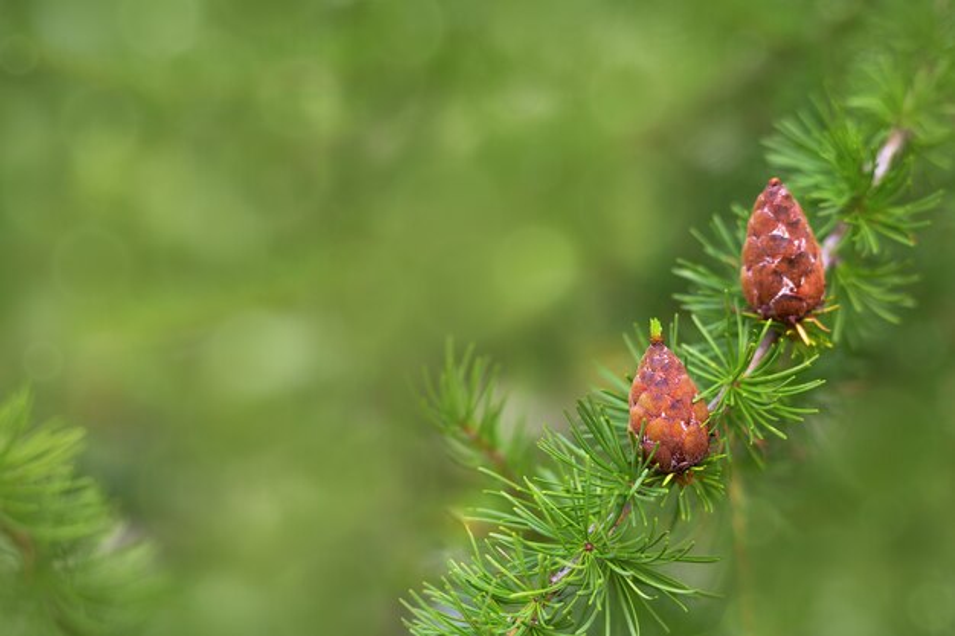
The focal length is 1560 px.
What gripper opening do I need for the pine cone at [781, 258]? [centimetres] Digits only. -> 1.5
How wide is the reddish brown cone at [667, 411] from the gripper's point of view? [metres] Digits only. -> 0.014
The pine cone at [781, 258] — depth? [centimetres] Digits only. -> 30.0
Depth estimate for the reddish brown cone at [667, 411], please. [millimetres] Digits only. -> 279
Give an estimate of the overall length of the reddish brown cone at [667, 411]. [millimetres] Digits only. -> 27
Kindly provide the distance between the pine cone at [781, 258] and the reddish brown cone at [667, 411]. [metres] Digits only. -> 0.043
